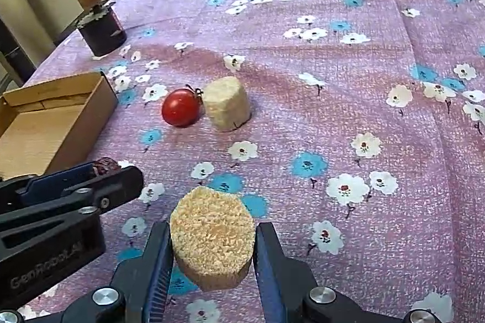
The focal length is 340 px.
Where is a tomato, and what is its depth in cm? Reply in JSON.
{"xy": [181, 106], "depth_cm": 27.5}
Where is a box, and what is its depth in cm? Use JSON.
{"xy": [46, 126], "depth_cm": 37.2}
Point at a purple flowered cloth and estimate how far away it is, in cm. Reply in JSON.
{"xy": [442, 141], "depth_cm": 18.7}
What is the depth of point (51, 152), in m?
0.330
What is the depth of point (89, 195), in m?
0.147
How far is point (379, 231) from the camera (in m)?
0.171
